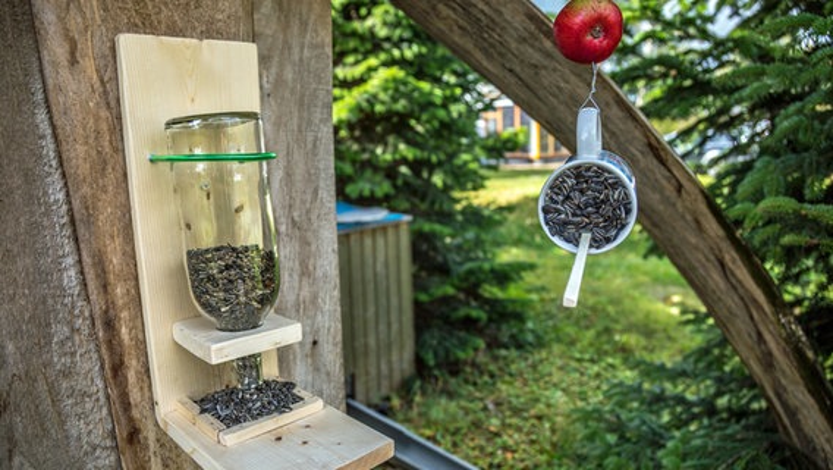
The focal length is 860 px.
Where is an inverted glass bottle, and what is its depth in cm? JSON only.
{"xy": [225, 216], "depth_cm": 78.2}
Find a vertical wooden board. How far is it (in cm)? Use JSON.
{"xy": [151, 196], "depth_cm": 78.5}
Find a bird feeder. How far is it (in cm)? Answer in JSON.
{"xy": [588, 200], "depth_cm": 79.7}
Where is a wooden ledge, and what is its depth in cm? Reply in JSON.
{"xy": [233, 341], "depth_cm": 75.8}
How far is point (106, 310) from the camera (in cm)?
79.0
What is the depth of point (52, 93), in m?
0.75
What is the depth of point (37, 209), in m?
0.79
